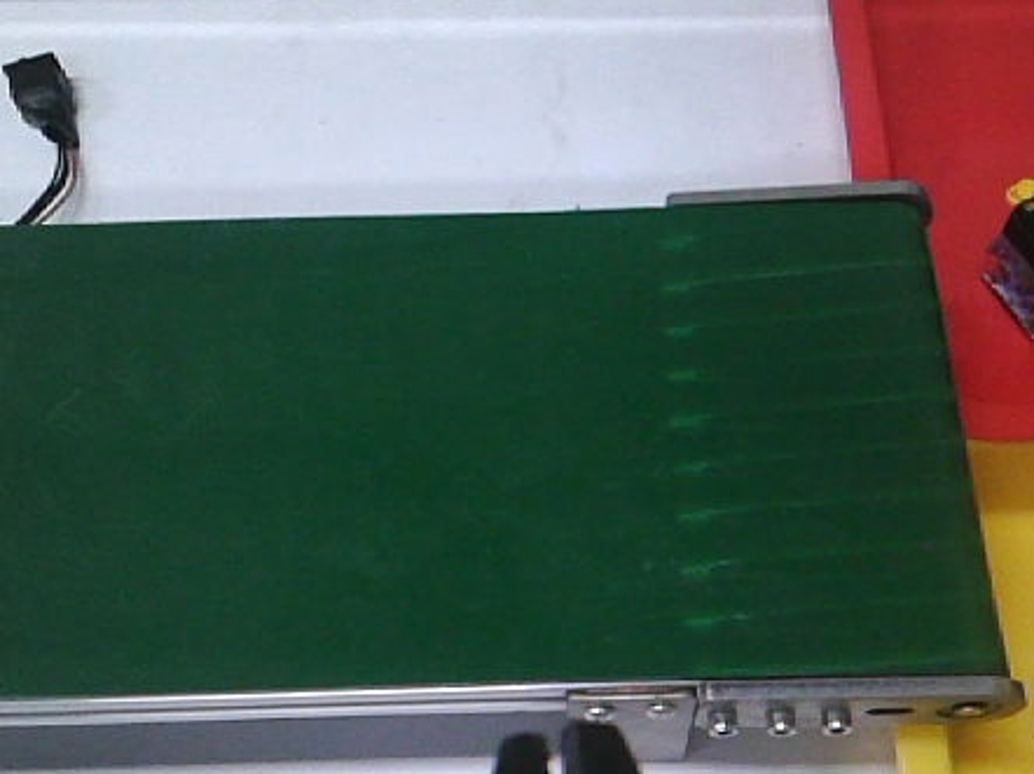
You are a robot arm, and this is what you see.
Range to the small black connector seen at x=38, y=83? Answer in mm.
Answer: roughly 452 mm
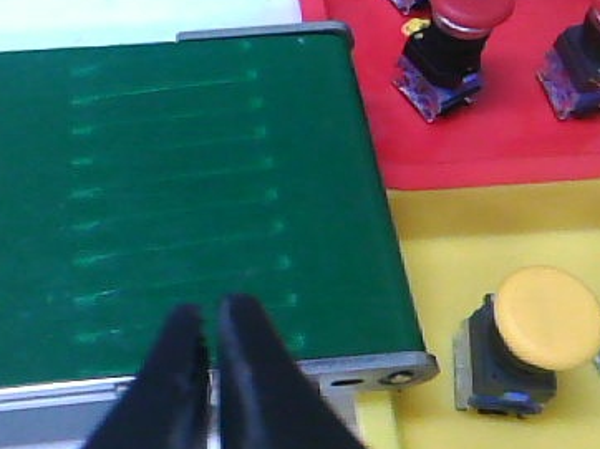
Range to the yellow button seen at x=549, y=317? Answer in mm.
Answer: roughly 285 mm
